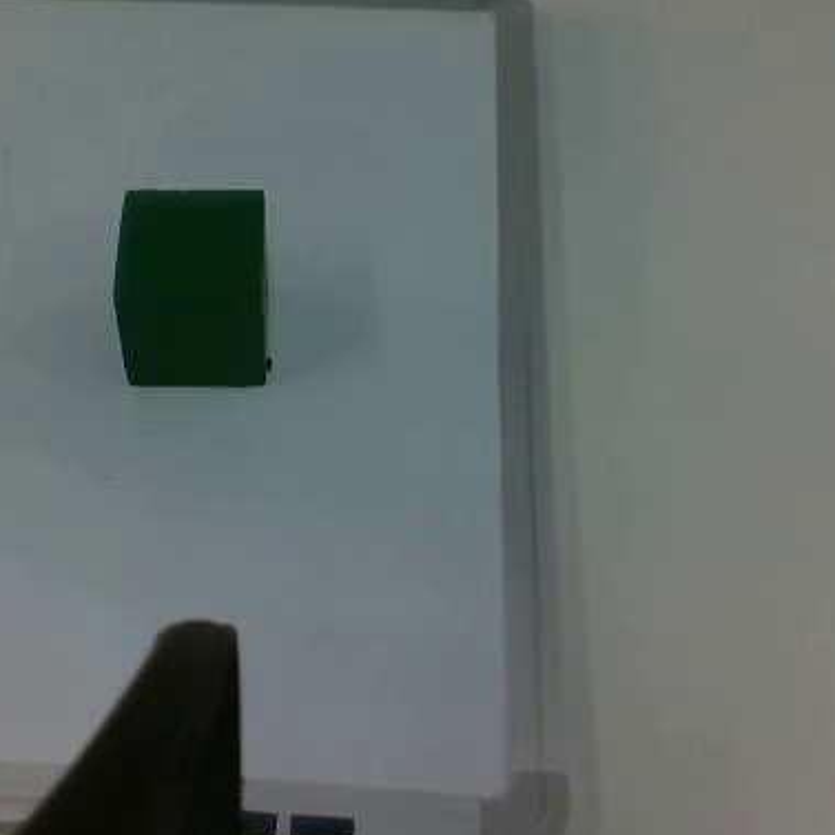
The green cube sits 43.1cm from the camera.
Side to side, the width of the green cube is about 4.9cm.
